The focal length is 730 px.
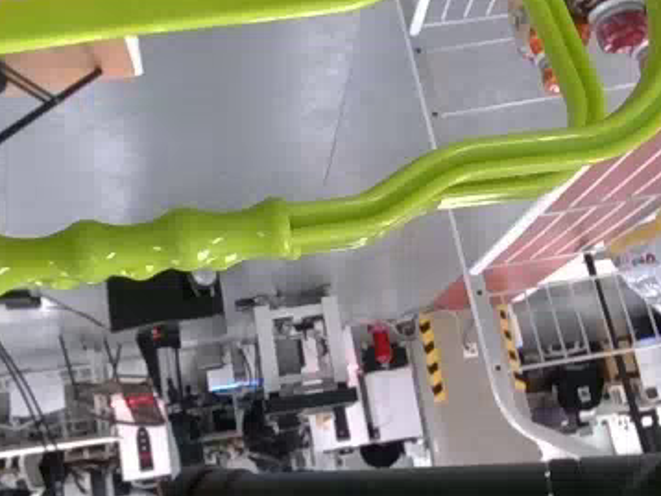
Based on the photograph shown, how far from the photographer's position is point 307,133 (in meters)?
2.534

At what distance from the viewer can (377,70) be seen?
220.1cm

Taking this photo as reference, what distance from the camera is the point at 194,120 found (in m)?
2.276

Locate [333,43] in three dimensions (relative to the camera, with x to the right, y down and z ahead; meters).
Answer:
(0.003, -0.554, 2.004)

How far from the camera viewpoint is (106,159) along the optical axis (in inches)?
94.97

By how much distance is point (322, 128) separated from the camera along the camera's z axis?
250.8 cm

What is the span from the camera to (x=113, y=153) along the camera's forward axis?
2.376 meters

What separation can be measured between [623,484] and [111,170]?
2463 millimetres

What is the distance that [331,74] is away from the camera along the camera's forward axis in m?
2.169

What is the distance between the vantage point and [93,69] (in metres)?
1.617

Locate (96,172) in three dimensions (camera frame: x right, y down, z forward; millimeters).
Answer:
(-822, -268, 2492)

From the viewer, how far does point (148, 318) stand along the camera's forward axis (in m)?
3.387

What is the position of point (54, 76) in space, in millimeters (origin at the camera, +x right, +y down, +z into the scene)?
(-629, -394, 1610)
